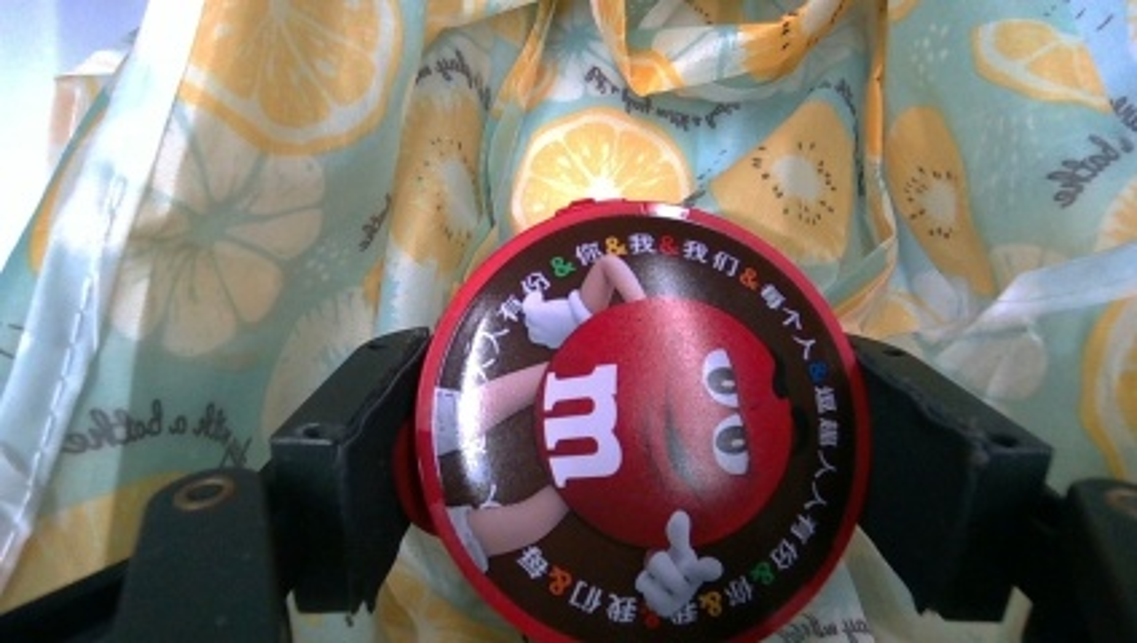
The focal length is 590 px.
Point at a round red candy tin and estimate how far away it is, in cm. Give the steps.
Position in the image: (642, 432)
Opposite edges: (416, 420), (864, 420)
Size in the image = 864 - 416 = 448 px
Actual size: about 5.8 cm
Depth = focal length * actual size / size in the image = 590 * 5.8 / 448 = 7.6 cm
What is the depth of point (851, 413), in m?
0.076
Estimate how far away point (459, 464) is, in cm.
7.2
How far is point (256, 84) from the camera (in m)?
0.093
